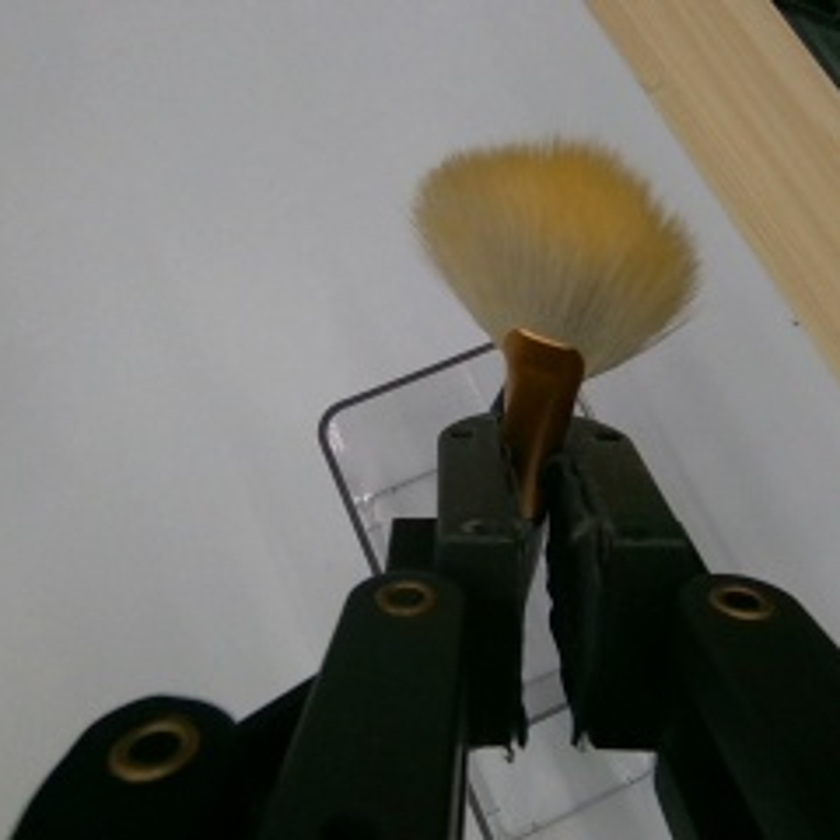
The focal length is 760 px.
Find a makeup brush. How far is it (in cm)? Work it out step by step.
Position in the image: (558, 246)
Edges: (491, 337), (694, 261)
Apparent size = sqrt((694 - 491)**2 + (337 - 261)**2) = 217 px
Actual size ~ 2.9 cm
Distance from the camera = focal length * actual size / apparent size = 760 * 2.9 / 217 = 10.2 cm
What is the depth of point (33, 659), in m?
0.256
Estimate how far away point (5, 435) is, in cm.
27.8
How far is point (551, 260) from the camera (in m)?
0.096
